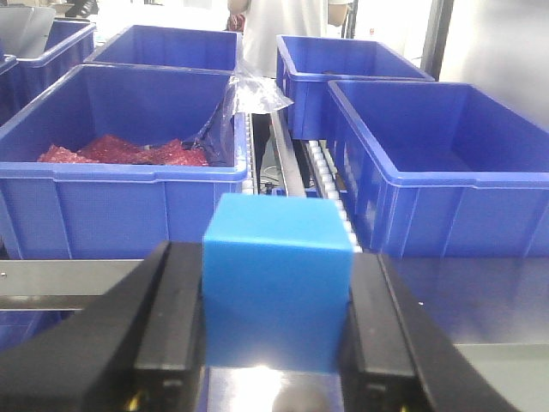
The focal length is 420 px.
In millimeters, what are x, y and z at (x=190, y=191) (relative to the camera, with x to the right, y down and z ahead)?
(-97, 7, 574)

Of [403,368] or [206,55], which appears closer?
[403,368]

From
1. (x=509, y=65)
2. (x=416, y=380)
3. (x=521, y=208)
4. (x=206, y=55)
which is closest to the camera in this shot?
(x=416, y=380)

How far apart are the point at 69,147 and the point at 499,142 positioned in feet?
2.796

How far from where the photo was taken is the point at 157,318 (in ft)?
0.283

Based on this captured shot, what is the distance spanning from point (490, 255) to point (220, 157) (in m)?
0.494

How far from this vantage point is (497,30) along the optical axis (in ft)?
3.338

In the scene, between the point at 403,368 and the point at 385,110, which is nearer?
the point at 403,368

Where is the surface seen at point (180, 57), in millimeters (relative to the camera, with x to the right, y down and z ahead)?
(-267, -418, 1396)

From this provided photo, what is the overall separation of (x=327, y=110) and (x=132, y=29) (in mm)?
691

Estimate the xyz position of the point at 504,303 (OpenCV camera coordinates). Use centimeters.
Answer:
(31.8, 15.3, 56.6)

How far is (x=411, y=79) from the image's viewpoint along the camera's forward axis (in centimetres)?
103.6

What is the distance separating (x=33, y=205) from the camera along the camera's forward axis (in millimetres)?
564

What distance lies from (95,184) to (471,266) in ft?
1.782

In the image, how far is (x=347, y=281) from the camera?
3.66 inches

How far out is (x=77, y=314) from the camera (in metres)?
0.083

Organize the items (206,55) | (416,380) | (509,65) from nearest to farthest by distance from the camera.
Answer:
1. (416,380)
2. (509,65)
3. (206,55)

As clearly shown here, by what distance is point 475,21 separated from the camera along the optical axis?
1.087 m

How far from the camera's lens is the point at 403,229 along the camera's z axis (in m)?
0.650

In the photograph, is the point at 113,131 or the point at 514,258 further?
the point at 113,131

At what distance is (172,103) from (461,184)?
64.9cm

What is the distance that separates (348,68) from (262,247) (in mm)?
1422

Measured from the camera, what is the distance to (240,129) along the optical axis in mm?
694
